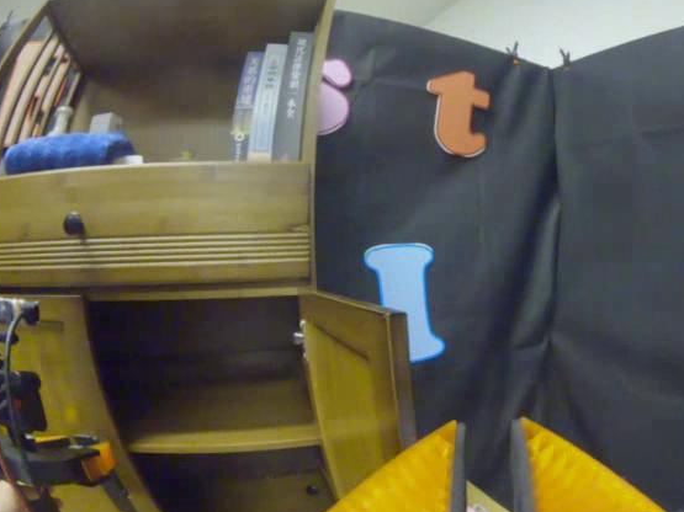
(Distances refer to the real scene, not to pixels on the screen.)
1. Find the distance between the spot at pixel (x=542, y=202) and the spot at pixel (x=582, y=95).
Approx. 0.394 metres.
2. Is the spot at pixel (x=148, y=158) in excess of 1 metre from the lens?
No.
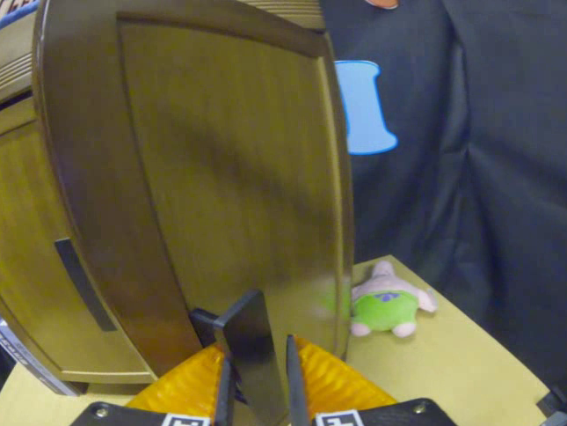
3. Find the distance between the spot at pixel (x=431, y=165) and the light wooden floor near (x=467, y=359).
Approx. 0.612 metres.
4. Is the light wooden floor near (x=467, y=359) in excess of 0.2 metres from the lens?
Yes.
